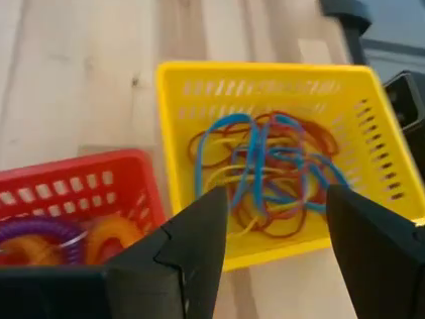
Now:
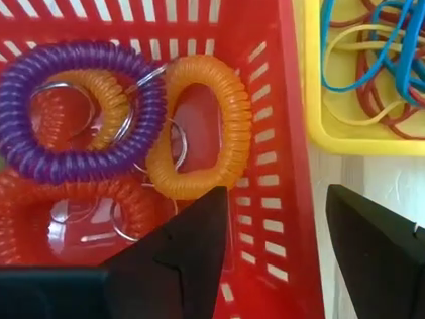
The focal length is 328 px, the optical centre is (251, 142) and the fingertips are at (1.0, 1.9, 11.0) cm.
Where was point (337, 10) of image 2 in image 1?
[208, 155]
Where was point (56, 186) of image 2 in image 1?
out of view
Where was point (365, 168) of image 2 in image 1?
[252, 280]
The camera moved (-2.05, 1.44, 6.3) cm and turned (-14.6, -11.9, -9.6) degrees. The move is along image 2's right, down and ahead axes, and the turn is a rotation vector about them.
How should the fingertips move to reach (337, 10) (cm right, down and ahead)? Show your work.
Same point in image 1: (208, 155)
Lens distortion: small
With the camera's turn undone = (208, 155) rotated by (14.6, 11.9, 9.6) degrees = (282, 69)
Parallax in y = 69 - 10 = 59 px
Pixels from centre = 69 - 142 = -73 px
Depth = (focal length * move down - pixels from centre * move ahead) / parallax = (328 * 1.44 - (-73) * 6.3) / 59 = (472.32 - (-459.9)) / 59 = 932.22 / 59 = 15.8 cm
Right of the camera = (x - centre x) * depth / focal length = (337 - 251) * 15.8 / 328 = 4.1 cm
Down from the camera = (y - centre y) * depth / focal length = (10 - 142) * 15.8 / 328 = -6.4 cm
From the fingertips = (right, down, depth) - fingertips = (4.1, -6.4, 15.8) - (1.0, 1.9, 11.0) = (3.1, -8.3, 4.8) cm
Between the fingers? no
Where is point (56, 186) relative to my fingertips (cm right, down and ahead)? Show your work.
Same point in image 1: out of view, so can't triangulate
Depth ≈ 11.1 cm
Right of the camera = (x - centre x) * depth / focal length = (56 - 251) * 11.1 / 328 = -6.6 cm
Down from the camera = (y - centre y) * depth / focal length = (186 - 142) * 11.1 / 328 = 1.5 cm
From the fingertips = (right, down, depth) - fingertips = (-6.6, 1.5, 11.1) - (1.0, 1.9, 11.0) = (-7.6, -0.4, 0.1) cm
Between the fingers? no
